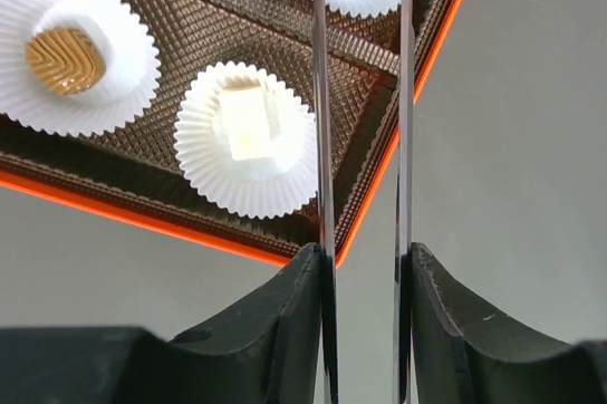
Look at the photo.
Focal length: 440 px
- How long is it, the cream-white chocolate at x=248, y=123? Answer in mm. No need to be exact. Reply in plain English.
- 35 millimeters.
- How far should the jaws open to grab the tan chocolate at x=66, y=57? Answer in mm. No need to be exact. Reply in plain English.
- Around 30 millimeters, I'd say.
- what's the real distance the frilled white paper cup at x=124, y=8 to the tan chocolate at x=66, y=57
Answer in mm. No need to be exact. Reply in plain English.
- 40 millimeters or so.
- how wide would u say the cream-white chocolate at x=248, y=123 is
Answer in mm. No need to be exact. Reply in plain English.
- About 22 millimeters, judging by the image.
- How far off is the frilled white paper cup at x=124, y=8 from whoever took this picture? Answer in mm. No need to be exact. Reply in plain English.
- The frilled white paper cup at x=124, y=8 sits about 187 millimeters away.
